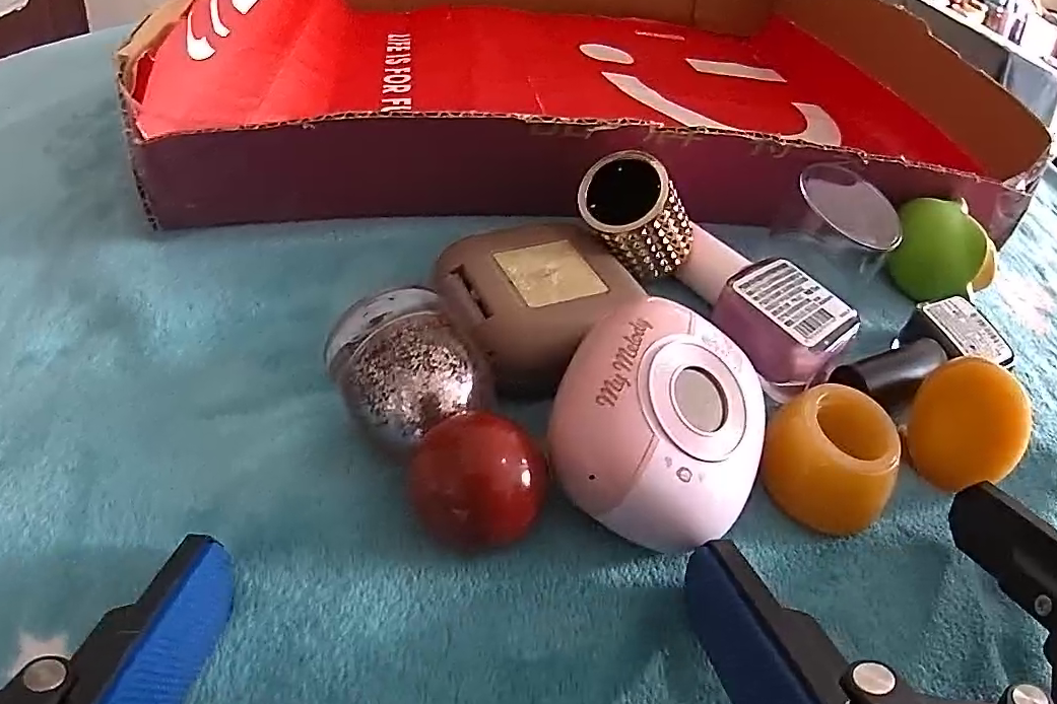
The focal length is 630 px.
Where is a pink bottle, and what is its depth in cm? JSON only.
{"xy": [787, 322], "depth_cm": 14.4}
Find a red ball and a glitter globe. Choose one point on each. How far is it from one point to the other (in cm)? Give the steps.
Red ball: pixel (479, 479), depth ≈ 10.9 cm
Glitter globe: pixel (408, 377), depth ≈ 12.3 cm
Offset in the image plane ≈ 2.2 cm
Depth offset = 12.3 − 10.9 = 1.4 cm
Distance = √(offset in the image plane² + depth offset²) = √(2.2² + 1.4²) = 2.6 cm
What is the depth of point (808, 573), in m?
0.116
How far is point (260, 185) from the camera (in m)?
0.177
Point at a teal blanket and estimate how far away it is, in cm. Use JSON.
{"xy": [36, 296], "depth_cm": 16.9}
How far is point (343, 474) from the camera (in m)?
0.131
